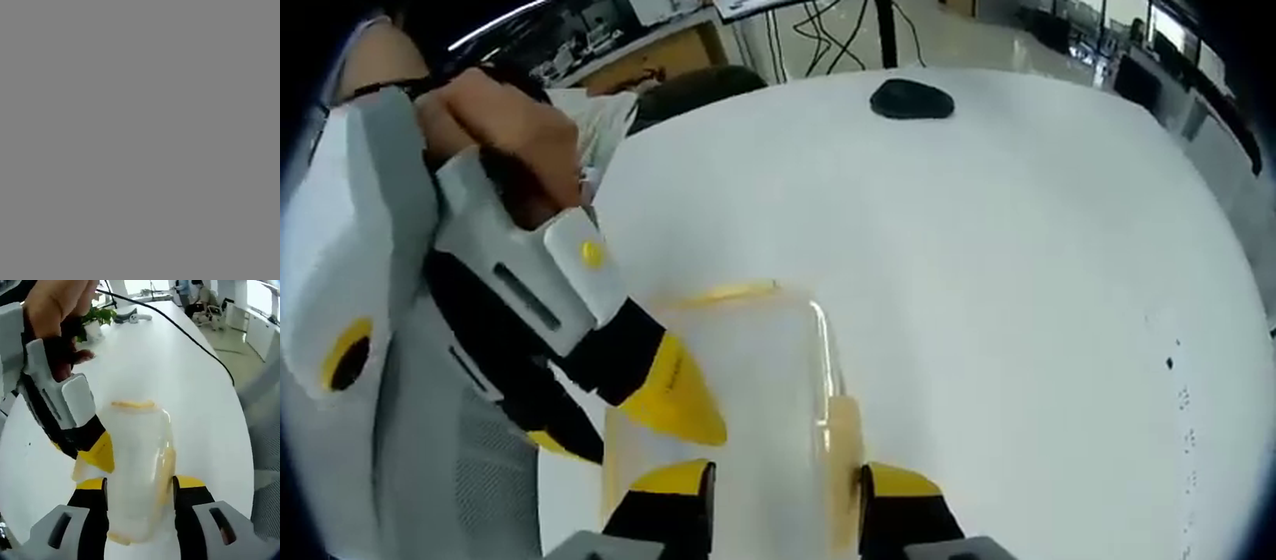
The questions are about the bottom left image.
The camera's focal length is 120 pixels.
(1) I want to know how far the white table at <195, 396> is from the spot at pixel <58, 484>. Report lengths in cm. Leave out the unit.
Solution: 34.9
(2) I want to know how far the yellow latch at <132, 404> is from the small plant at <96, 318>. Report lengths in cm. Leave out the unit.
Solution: 53.7
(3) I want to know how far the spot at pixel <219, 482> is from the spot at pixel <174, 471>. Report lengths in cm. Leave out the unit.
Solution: 7.8
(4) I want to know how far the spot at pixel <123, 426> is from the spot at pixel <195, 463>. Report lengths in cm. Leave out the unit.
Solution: 14.5
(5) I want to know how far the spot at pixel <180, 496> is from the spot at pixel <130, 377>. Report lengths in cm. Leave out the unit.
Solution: 28.6
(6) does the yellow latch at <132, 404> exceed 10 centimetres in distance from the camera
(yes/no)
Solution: Yes
